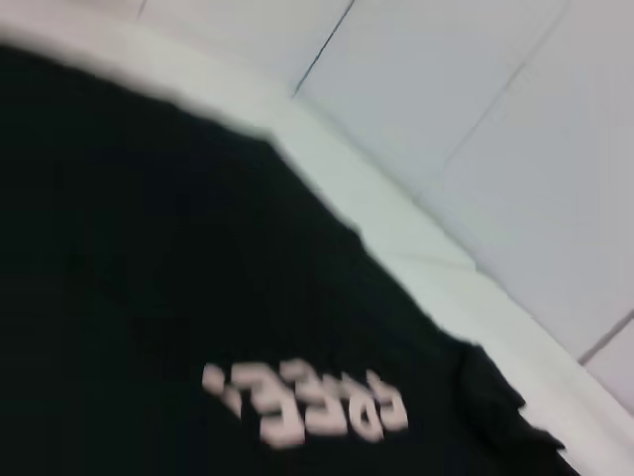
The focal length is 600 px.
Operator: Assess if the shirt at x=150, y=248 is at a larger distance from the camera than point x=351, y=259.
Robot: No
